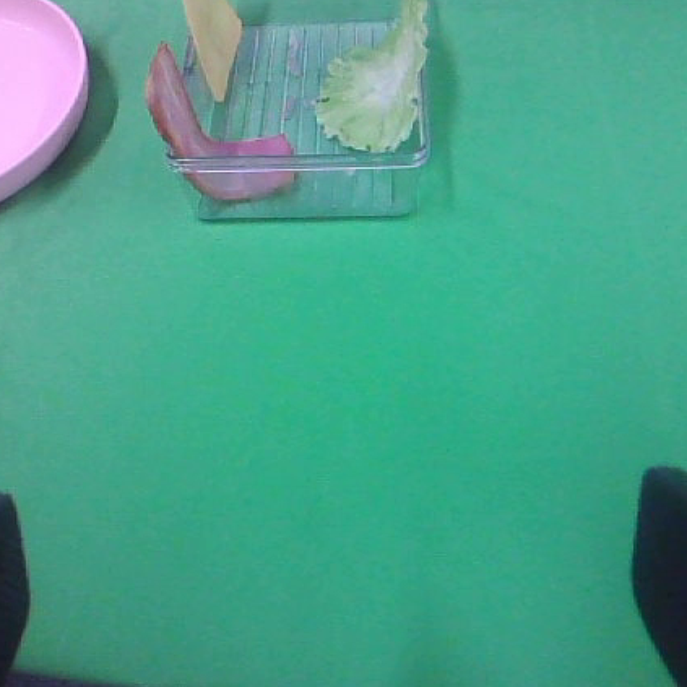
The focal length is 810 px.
> Check: the cheese lies to the left of the end effector? True or false?
true
> How should the TCP move, along its own three axes, to reach the bacon strip? I need it in cm.
left by 6.7 cm, up by 3.6 cm, forward by 31.1 cm
> The cheese: how far in front of the fingers, along the direction the hand points? I need it in cm.
roughly 42.4 cm
